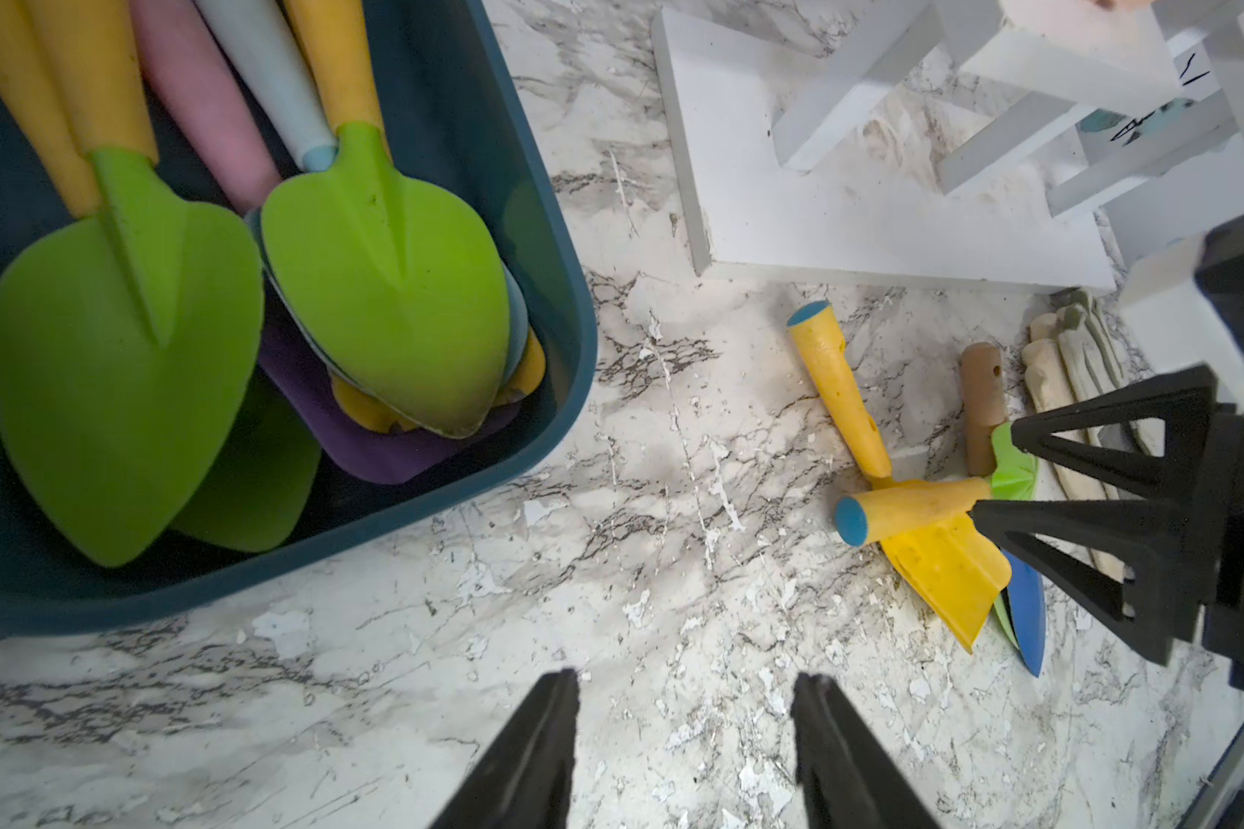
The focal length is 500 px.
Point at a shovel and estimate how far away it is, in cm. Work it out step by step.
Pixel: (126, 306)
Edges: (109, 565), (139, 79)
Apparent size = √((139 − 109)² + (565 − 79)²) = 487 px
True size ≈ 13.7 cm
Depth = focal length × true size ÷ apparent size = 500 × 13.7 ÷ 487 = 14.1 cm
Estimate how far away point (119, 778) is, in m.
0.14
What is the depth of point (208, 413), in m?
0.14
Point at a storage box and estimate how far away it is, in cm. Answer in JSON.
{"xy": [460, 137], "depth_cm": 20.8}
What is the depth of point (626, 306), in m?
0.25
